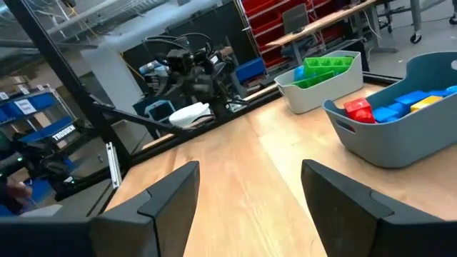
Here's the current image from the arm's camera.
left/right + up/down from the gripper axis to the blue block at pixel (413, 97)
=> 27.9 cm right; 2.3 cm down
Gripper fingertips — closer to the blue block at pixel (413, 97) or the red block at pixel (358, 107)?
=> The red block
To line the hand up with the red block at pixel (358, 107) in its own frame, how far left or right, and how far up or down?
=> 18.0 cm right; 3.3 cm down
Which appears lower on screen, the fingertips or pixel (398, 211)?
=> Pixel (398, 211)
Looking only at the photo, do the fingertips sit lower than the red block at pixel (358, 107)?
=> Yes
